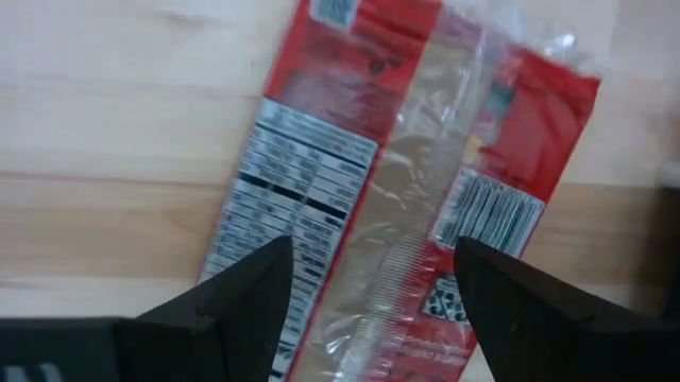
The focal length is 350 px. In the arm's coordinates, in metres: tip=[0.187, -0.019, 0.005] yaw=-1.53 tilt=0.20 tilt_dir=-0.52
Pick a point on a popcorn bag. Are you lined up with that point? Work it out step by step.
Popcorn bag: pixel (395, 169)
Going straight down, the gripper lands at: (371, 246)
Offset right in the picture ≈ 0.007 m
Offset up in the picture ≈ 0.025 m
Picture right, in the arm's axes = (cos(yaw), sin(yaw)) = (cos(-1.53), sin(-1.53)) = (0.041, -0.999)
Picture up, in the arm's axes = (-sin(yaw), cos(yaw)) = (0.999, 0.041)
Move = offset right × picture right + offset up × picture up = 0.007 × (0.041, -0.999) + 0.025 × (0.999, 0.041) = (0.025, -0.006) m
Target = tip + move = (0.187, -0.019) + (0.025, -0.006) = (0.212, -0.025) m
Length of the move = √(0.025² + (-0.006)²) = 0.026 m
Lined up (within 0.02 m)? 0.026 ≥ 0.02, so no
